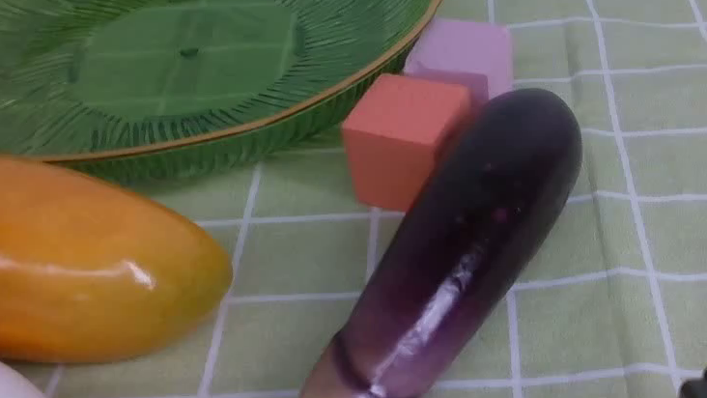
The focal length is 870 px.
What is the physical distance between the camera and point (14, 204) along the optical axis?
0.267 meters

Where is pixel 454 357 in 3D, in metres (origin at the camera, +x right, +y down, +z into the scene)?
(0.030, 0.047, 0.256)

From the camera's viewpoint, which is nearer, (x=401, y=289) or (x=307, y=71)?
(x=401, y=289)

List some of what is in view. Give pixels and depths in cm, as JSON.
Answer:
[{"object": "eggplant", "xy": [455, 265], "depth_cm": 25.5}]

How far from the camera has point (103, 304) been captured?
25.9cm

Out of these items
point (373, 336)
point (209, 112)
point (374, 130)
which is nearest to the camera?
point (373, 336)

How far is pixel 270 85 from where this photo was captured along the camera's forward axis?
1.305 feet

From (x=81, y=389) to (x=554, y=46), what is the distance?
0.242 meters

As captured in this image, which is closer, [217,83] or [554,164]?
[554,164]

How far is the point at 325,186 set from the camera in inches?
13.46

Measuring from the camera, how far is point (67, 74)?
42.4 cm

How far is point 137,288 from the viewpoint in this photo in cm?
26.1

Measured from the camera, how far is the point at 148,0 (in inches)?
18.41

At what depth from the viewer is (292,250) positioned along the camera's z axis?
12.52 inches

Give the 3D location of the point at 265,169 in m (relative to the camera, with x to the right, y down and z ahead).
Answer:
(-0.035, -0.012, 0.355)

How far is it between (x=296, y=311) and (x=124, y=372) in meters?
0.056

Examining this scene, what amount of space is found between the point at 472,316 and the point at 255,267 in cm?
9.2

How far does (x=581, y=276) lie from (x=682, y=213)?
4.8 centimetres
